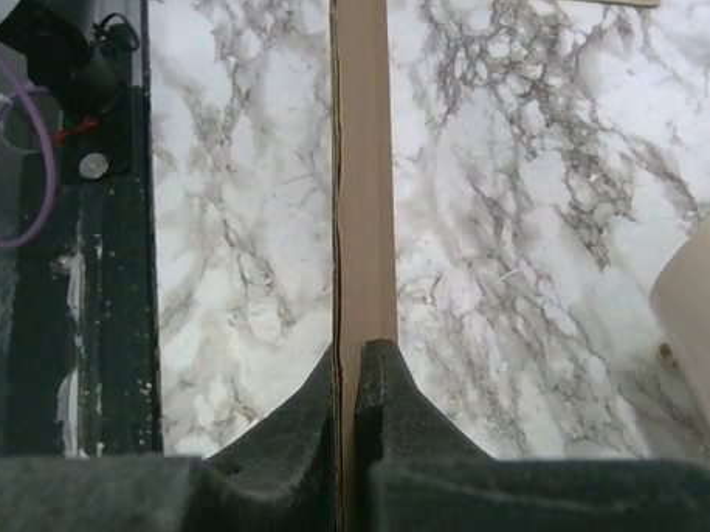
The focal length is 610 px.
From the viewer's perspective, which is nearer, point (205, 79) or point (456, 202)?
point (456, 202)

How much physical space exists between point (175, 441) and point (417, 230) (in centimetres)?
26.4

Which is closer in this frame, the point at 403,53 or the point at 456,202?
the point at 456,202

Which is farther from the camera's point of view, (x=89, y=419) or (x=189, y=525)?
(x=89, y=419)

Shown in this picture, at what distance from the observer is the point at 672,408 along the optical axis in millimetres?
439

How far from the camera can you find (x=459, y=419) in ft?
1.510

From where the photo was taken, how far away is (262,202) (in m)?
0.570

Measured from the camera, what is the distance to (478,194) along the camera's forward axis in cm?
54.0

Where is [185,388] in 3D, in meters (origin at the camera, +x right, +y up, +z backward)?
(-0.138, -0.100, -0.505)

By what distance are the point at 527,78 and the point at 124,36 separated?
1.403ft

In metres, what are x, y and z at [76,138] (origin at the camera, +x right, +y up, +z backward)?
(-0.278, 0.127, -0.626)

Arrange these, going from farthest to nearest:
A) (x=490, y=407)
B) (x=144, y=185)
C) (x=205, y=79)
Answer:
(x=205, y=79) → (x=144, y=185) → (x=490, y=407)

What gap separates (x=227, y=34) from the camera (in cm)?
66.9

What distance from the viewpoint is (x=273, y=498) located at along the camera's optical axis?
0.139ft

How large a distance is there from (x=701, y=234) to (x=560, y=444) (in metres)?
0.203

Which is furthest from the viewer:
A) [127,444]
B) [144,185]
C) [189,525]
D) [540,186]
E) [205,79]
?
[205,79]

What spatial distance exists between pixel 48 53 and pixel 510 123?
418 millimetres

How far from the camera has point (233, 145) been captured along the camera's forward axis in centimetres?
60.4

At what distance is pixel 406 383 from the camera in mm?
110

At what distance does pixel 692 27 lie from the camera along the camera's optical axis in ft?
1.913

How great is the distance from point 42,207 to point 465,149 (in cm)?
40.6

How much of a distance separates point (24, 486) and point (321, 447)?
2.05 inches

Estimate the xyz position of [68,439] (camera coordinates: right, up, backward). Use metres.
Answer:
(-0.230, -0.140, -0.500)
